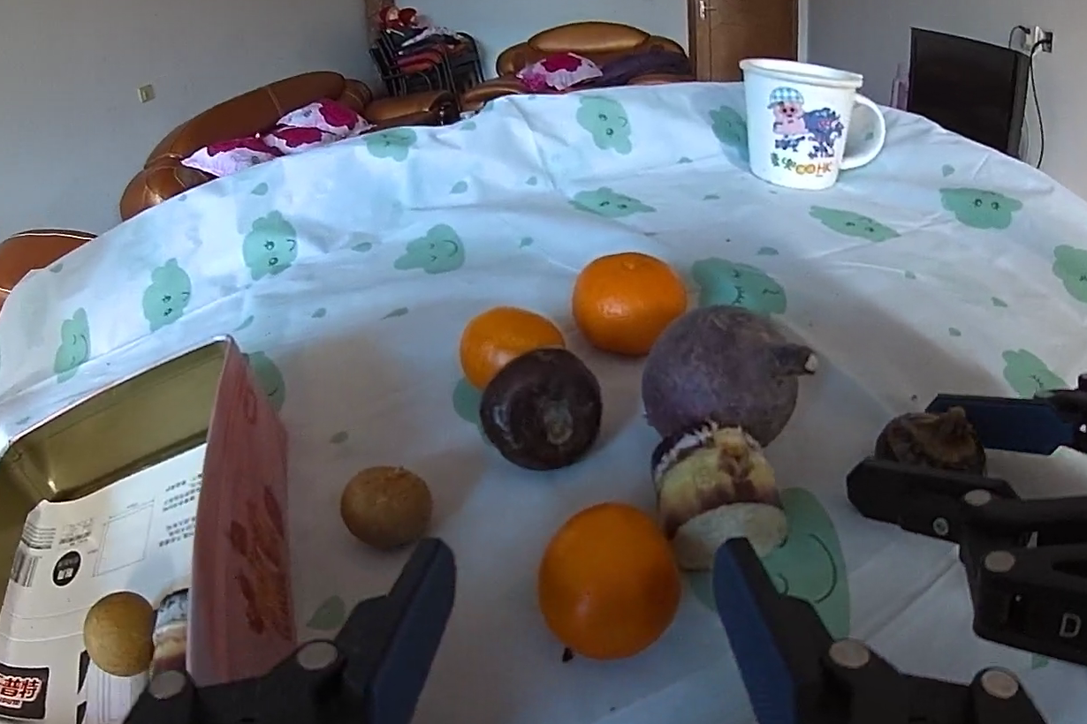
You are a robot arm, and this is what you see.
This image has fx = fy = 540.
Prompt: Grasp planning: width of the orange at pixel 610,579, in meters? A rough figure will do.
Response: 0.03 m

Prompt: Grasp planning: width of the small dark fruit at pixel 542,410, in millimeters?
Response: 38 mm

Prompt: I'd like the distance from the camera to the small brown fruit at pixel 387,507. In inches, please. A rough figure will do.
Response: 6 in

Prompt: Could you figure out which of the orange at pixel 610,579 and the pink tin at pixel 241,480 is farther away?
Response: The pink tin

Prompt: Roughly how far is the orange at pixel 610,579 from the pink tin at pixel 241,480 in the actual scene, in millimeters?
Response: 112 mm

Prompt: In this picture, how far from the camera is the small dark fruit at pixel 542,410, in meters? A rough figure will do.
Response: 0.17 m

